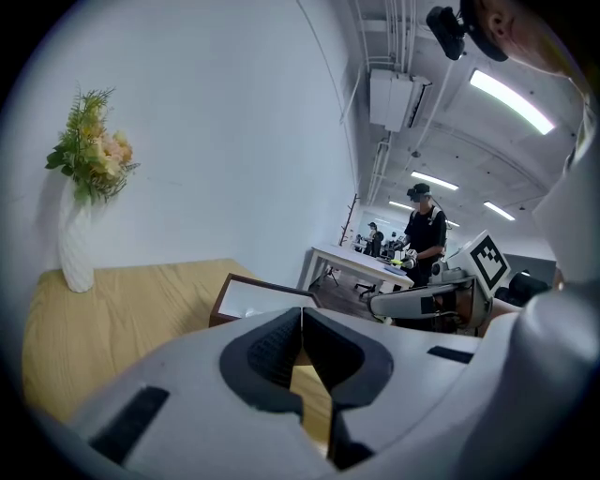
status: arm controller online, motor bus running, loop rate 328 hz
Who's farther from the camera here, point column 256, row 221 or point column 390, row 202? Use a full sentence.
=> In this photo, of point column 256, row 221 and point column 390, row 202, the more distant one is point column 390, row 202.
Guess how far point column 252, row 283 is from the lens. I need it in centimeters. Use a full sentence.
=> From where the picture was taken, point column 252, row 283 is about 27.5cm away.
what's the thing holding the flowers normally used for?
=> it's a vase, used for displaying flowers, usually in water.
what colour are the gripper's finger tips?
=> the finger tips are black.
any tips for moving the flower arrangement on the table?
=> grip the vase gently and keep it upright
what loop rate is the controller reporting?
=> 328 hz
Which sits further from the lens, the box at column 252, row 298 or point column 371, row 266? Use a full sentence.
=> Comparing how far point column 371, row 266 and the box at column 252, row 298 are from the camera, the farther is point column 371, row 266.
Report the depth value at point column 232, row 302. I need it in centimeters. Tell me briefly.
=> Point column 232, row 302 is at a depth of 26.8cm.
